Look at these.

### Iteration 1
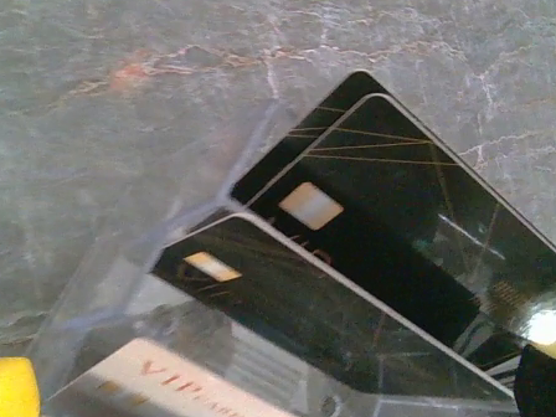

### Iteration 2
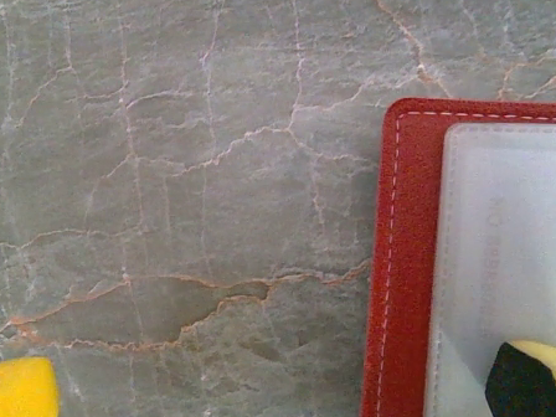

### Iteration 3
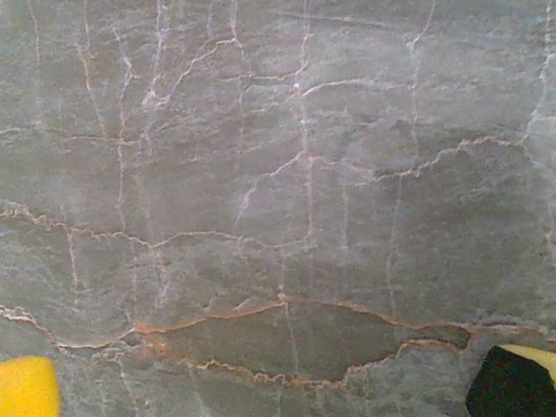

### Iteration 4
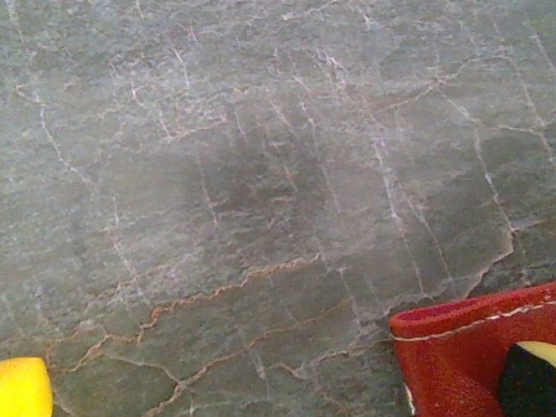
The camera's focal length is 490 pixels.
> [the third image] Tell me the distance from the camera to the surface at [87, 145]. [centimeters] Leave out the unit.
11.9
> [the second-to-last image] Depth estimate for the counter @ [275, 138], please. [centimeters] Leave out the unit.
10.4
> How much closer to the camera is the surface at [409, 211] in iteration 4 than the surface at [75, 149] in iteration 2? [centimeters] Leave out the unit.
2.2
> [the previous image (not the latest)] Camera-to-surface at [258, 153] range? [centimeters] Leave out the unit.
10.5
